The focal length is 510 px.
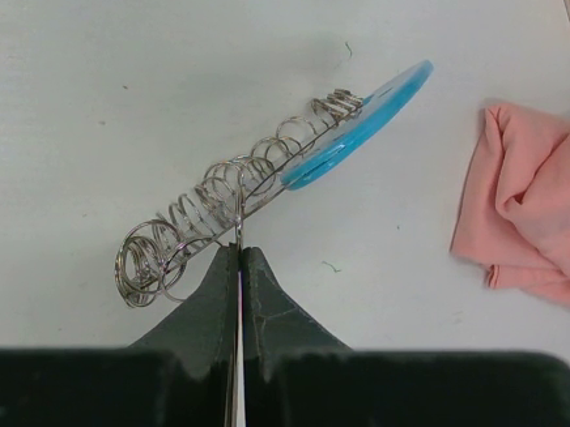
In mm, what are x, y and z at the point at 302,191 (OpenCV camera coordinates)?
(10, -13, 307)

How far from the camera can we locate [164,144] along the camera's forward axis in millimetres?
257

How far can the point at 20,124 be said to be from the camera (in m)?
0.22

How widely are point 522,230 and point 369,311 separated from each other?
0.12 m

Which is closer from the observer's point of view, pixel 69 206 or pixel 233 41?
pixel 69 206

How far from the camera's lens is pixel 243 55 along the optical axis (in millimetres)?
269

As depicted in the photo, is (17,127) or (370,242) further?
(370,242)

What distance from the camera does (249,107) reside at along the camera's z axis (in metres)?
0.28

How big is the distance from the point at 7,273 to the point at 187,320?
0.591 feet

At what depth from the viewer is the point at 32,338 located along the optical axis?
24.4 centimetres

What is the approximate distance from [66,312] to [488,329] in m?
0.33

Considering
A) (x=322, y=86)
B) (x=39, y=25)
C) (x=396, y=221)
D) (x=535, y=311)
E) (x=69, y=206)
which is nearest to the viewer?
(x=39, y=25)

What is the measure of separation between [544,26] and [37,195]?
371mm

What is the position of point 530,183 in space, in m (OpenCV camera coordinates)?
(0.165, -0.021, 0.356)

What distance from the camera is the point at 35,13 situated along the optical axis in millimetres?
214

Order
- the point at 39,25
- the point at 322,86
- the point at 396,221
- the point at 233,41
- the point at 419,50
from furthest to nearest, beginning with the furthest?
the point at 396,221 > the point at 419,50 > the point at 322,86 > the point at 233,41 > the point at 39,25

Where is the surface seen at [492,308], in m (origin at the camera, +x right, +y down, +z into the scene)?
(0.167, 0.077, 0.427)

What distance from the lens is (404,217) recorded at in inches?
13.97

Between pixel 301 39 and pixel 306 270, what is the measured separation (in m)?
0.14

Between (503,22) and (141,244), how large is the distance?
0.960ft

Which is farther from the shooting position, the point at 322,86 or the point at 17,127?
the point at 322,86

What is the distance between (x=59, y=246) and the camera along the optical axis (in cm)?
24.1

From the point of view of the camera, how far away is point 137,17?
9.31 inches
